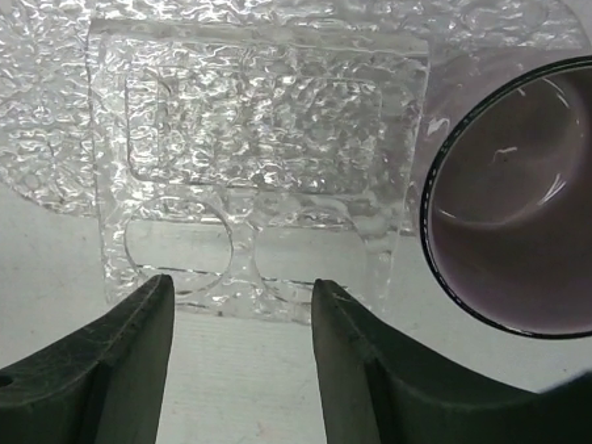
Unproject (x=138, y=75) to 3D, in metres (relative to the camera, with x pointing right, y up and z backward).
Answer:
(-0.047, 0.044, -0.151)

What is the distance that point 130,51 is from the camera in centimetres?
14.9

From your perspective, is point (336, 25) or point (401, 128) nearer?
point (401, 128)

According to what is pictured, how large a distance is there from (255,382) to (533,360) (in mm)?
151

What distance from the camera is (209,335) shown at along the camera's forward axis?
286 millimetres

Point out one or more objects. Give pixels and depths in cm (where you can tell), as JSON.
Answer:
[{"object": "clear tray", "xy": [32, 55]}, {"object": "mug", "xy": [549, 191], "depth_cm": 23.7}]

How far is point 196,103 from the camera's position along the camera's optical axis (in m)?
0.15

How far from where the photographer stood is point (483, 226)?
24.3 centimetres

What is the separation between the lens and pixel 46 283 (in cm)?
27.6

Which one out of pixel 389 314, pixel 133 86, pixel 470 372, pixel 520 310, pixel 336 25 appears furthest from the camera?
pixel 389 314

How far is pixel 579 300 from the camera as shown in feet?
0.59

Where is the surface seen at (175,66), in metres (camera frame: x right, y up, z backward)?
(-0.036, 0.046, -0.151)

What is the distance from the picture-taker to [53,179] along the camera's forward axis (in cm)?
25.2

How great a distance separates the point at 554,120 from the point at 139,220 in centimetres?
17.6

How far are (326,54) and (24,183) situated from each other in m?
0.18

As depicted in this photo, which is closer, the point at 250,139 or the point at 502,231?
the point at 250,139

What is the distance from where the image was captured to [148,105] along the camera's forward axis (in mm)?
155

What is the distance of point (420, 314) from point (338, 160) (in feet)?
0.47
